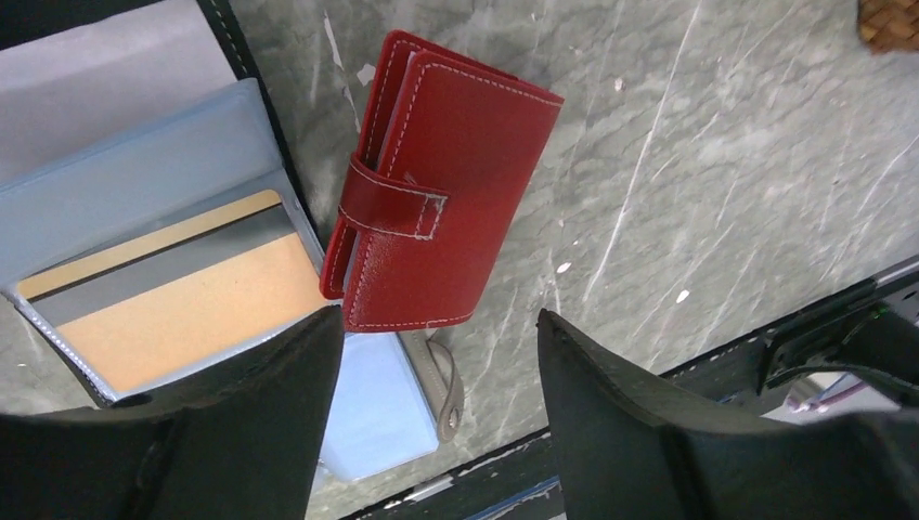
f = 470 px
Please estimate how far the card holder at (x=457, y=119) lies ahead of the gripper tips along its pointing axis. Roughly 0.053 m ahead of the tips.
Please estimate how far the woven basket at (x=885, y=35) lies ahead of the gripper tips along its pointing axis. Roughly 0.154 m ahead of the tips.
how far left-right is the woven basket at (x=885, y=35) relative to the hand Best guess: 0.217 m to the right.
